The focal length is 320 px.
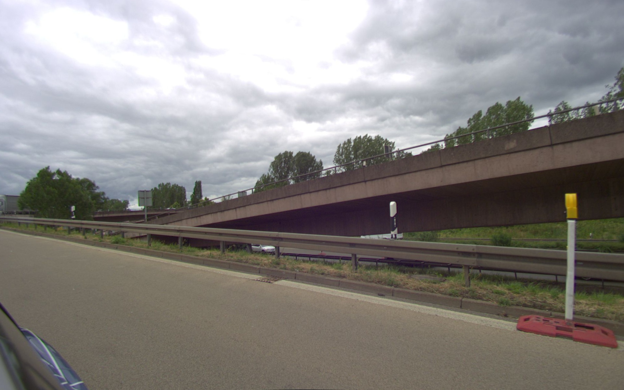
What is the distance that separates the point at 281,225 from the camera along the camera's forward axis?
22170 millimetres

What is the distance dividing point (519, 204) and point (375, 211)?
6445 mm

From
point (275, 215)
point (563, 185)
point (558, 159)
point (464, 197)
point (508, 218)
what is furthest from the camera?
point (275, 215)

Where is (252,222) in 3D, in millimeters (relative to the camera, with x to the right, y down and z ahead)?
(-3569, 1801, 21109)

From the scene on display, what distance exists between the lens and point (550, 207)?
1227 cm

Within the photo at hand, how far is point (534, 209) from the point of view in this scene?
41.3 feet

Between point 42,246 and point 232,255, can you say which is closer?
point 42,246

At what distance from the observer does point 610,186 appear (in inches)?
443

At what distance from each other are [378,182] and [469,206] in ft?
15.4

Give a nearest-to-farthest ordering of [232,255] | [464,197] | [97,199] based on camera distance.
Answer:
[464,197] < [232,255] < [97,199]

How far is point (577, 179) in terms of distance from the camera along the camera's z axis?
1121 centimetres

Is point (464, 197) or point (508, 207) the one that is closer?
point (508, 207)

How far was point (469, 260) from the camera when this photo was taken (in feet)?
92.9

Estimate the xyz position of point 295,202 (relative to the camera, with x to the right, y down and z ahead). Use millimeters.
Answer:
(-556, 390, 15456)

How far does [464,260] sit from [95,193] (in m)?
48.4

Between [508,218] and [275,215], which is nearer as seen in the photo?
[508,218]

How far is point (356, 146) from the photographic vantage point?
79.7 m

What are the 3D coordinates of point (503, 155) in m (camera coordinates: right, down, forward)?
(5.90, -1.12, 9.76)

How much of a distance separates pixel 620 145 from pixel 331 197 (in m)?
9.08

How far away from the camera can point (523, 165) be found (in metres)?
9.44

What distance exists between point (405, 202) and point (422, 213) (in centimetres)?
106

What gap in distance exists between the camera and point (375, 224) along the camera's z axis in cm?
1708

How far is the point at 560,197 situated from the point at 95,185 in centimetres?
5133
